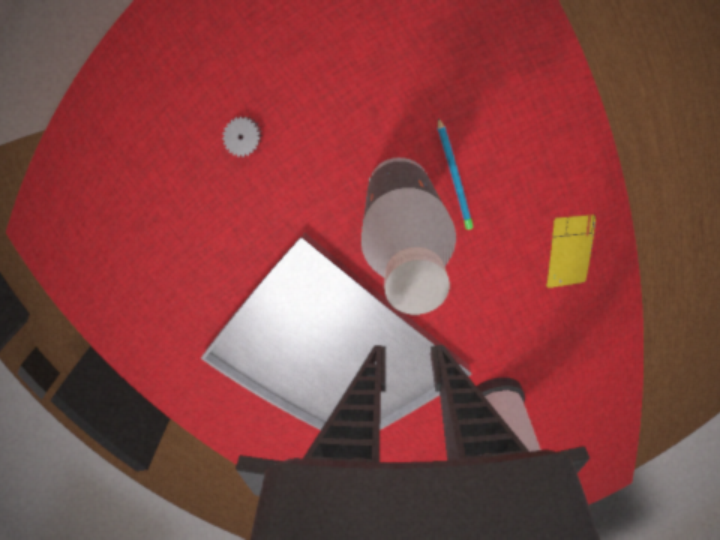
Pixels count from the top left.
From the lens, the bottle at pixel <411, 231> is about 17 cm away.
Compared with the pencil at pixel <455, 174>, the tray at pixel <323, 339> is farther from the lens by 11 cm.
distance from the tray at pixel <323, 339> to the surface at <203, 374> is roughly 21 cm
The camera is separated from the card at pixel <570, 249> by 32 cm.
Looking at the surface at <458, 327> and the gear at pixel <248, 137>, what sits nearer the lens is the gear at pixel <248, 137>.
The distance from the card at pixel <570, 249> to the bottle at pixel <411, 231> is 25 cm.
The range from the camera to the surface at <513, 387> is 40 cm.
